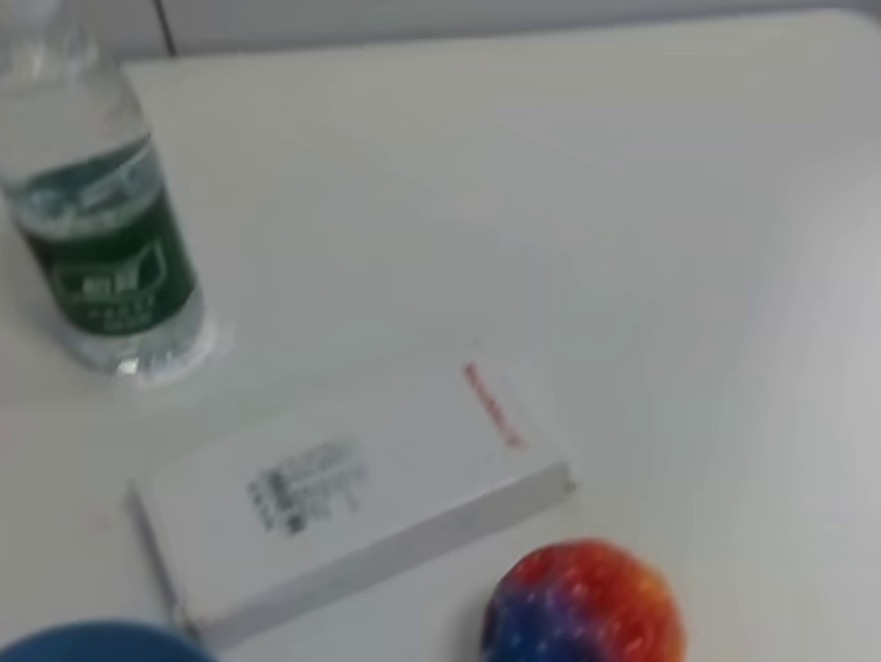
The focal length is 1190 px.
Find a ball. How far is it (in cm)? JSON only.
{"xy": [584, 643], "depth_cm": 37.7}
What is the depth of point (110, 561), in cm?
47.9
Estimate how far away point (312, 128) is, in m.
0.648
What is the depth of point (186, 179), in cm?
62.5
